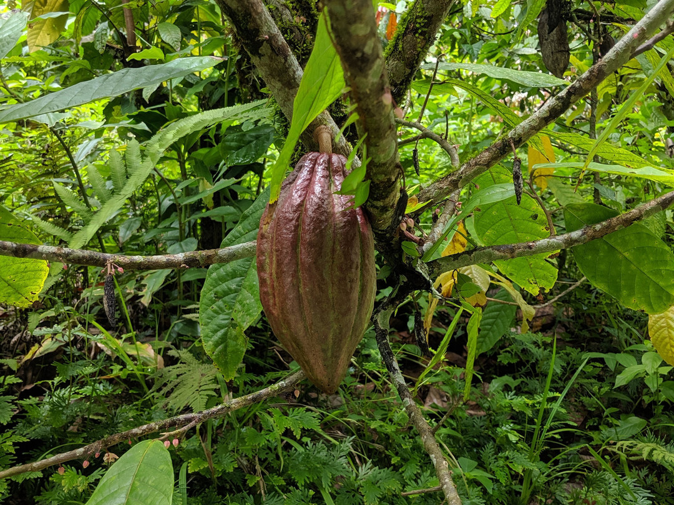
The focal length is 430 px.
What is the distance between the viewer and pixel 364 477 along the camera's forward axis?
45.9 inches

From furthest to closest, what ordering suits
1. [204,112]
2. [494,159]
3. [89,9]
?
[89,9] > [204,112] > [494,159]

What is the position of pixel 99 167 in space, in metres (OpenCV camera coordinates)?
(-0.93, -0.33, 1.70)

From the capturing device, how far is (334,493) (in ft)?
4.12

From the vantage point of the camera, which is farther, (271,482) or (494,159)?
(271,482)

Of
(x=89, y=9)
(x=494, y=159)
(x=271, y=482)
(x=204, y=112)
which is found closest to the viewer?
(x=494, y=159)

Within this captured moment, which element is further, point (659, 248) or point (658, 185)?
point (658, 185)

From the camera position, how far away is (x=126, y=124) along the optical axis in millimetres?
1398

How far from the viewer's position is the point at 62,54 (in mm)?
1871

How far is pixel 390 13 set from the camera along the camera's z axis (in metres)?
1.40

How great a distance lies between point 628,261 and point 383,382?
112cm

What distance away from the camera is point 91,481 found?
1.09 m

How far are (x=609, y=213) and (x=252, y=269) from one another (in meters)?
0.61

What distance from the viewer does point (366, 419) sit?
1.37 m

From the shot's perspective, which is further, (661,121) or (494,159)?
(661,121)

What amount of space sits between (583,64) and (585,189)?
47.4 inches

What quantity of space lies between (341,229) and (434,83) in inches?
21.6

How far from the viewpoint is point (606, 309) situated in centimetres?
180

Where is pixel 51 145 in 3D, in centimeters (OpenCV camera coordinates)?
(-122, -45, 185)

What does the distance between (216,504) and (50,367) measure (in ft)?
3.30

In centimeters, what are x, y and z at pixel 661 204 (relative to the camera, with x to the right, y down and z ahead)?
(47, -7, 63)

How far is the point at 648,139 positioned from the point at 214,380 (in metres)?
2.30

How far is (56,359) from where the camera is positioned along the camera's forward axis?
5.55ft
